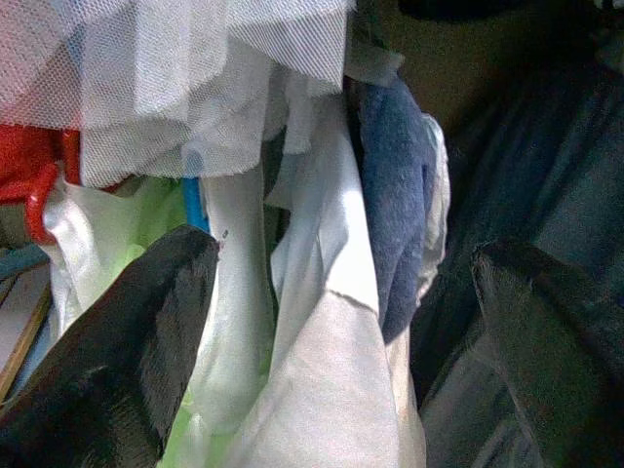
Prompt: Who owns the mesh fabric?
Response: Can't tell from the photo.

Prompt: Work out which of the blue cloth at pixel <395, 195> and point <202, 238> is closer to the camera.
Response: Point <202, 238>, it seems.

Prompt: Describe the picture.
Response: Two dark gripper fingers are open in front of hanging white, blue and dark fabrics, with white mesh across the top left.

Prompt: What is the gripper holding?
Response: Nothing is clearly gripped; its dark fingers are open around some hanging fabric.

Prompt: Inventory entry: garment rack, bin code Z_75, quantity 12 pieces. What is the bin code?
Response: Z_75

